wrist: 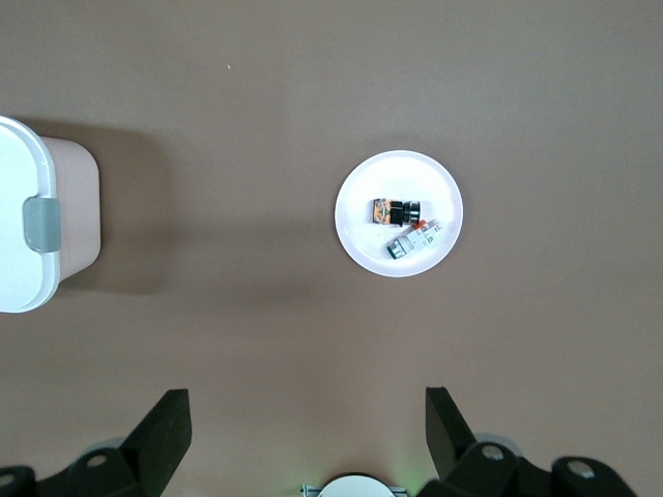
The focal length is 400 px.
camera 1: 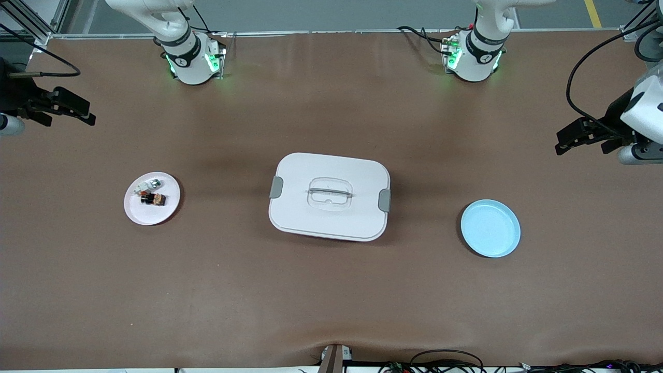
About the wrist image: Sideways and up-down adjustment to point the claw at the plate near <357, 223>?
Right by 51 mm, up by 49 mm
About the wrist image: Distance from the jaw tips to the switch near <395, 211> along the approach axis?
About 419 mm
